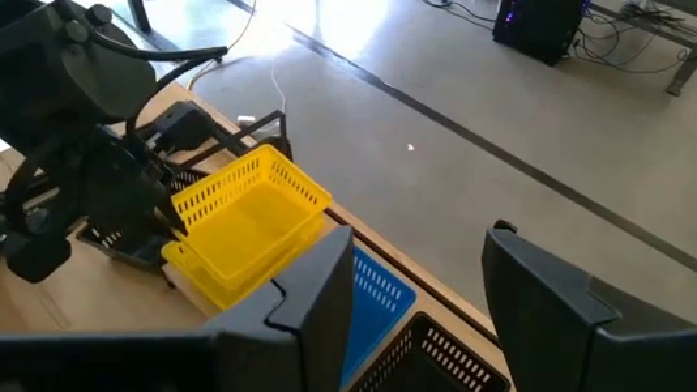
(1) Robot, is the black basket located at (427,370) under 30 in from your finger tips?
[A] No [B] Yes
Solution: [B]
(2) Robot, is the blue basket located at (383,294) under 6.5 in from your finger tips?
[A] Yes [B] No
Solution: [B]
